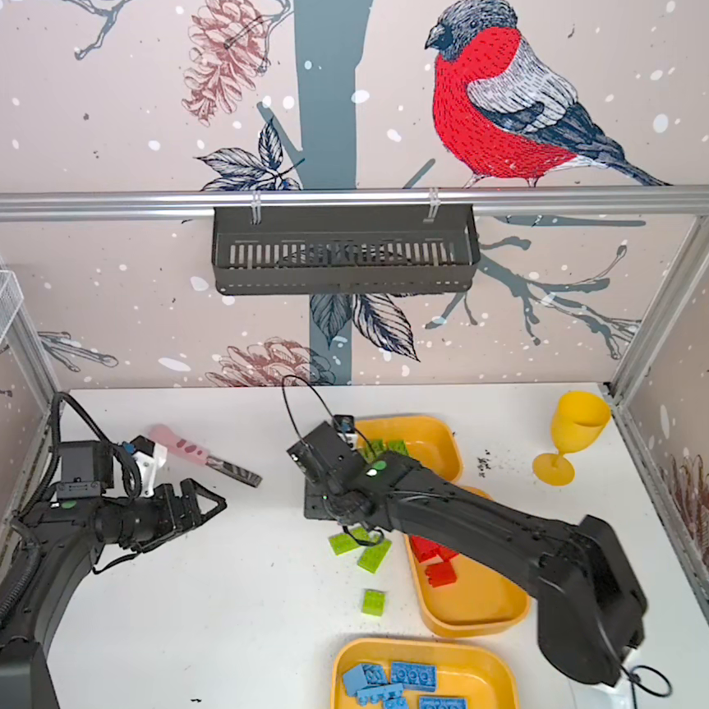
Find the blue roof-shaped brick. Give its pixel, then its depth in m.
(357, 677), 0.831 m
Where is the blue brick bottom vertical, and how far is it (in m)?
(374, 694), 0.823 m
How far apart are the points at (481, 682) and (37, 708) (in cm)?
62.7
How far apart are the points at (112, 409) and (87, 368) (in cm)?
10.5
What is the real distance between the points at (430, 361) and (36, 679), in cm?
99.6
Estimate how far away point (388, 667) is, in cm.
86.9
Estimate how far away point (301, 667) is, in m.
0.88
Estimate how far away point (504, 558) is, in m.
0.56
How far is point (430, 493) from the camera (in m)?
0.62
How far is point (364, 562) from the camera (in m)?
0.98
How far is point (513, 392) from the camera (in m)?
1.26
